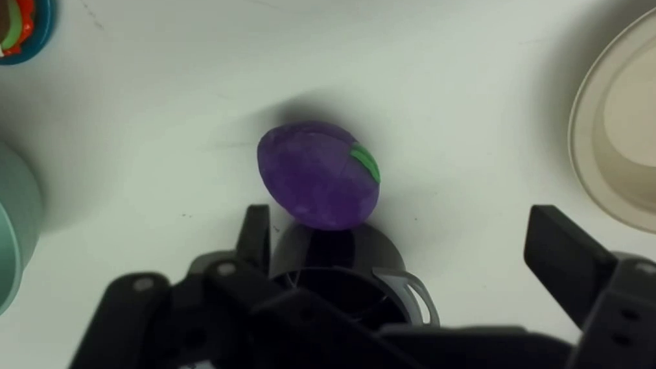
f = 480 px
| breadth of the purple plush toy seen at x=316, y=177 | 0.09 metres. |
| the purple plush toy seen at x=316, y=177 distance from lens | 0.31 metres. |
| distance from camera to the blue saucer seen at x=41, y=0 | 0.33 metres. |
| est. distance the purple plush toy seen at x=316, y=177 to the blue saucer seen at x=41, y=0 | 0.23 metres. |
